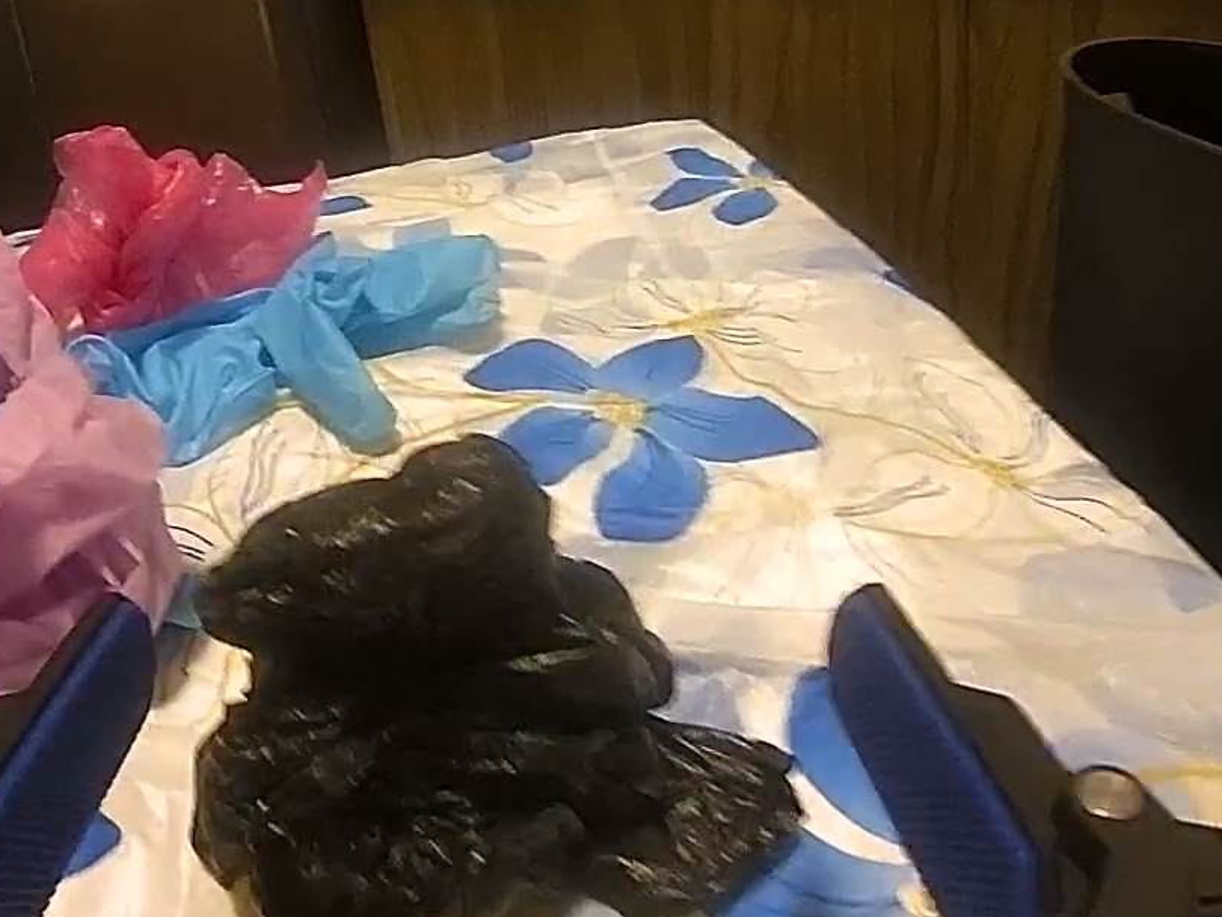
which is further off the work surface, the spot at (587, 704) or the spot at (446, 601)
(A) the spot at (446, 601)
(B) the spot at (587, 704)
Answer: (A)
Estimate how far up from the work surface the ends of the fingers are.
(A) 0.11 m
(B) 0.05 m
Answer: (B)
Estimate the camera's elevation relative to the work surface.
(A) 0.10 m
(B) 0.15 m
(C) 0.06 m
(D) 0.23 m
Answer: (B)
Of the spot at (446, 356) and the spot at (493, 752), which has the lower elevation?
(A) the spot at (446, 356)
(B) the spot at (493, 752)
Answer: (A)
